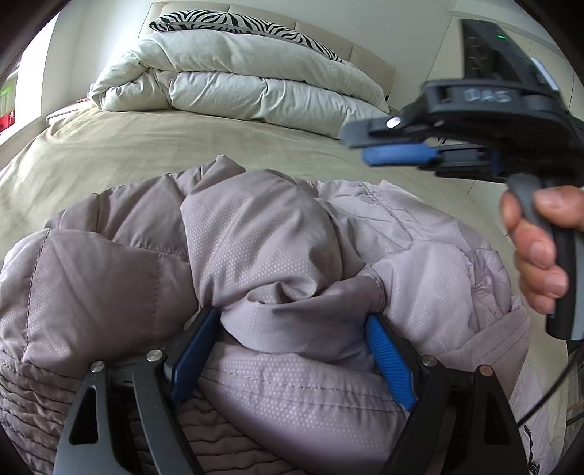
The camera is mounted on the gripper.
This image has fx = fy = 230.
> Looking at this photo, what's the depth of the point at (219, 110)?
around 45.5 cm
> hey which is further back, the point at (358, 329) or the point at (237, 392)
the point at (358, 329)
> Report the depth value at the point at (232, 263).
around 9.9 cm
> Which is closer: the point at (383, 392), the point at (401, 256)?
the point at (383, 392)
